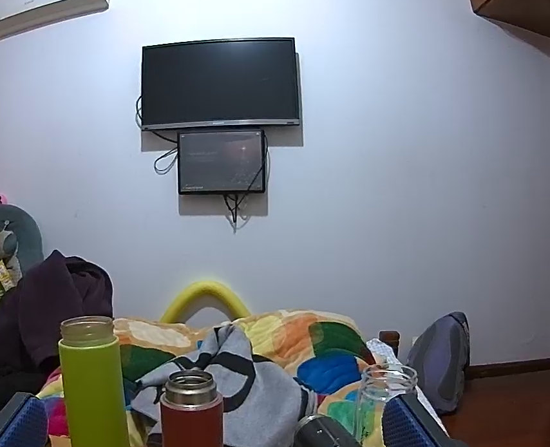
closest to cam between pixel (210, 114) and the short red flask seen at (192, 436)? Reply in plain English.
That's the short red flask seen at (192, 436).

closest to cam between pixel (494, 35) and the tall green bottle seen at (96, 404)? Reply in plain English.
That's the tall green bottle seen at (96, 404).

closest to cam between pixel (301, 133) and pixel (161, 338)? Reply in plain English.
That's pixel (161, 338).

More than 4.8ft between the camera and pixel (218, 236)?
Yes.

Can you tell if pixel (274, 243) is more than 8ft away from the camera?
No.

Estimate how far from the lens pixel (532, 171) is. Report lengths in feet. Reply in plain English.
I'd estimate 6.3ft.

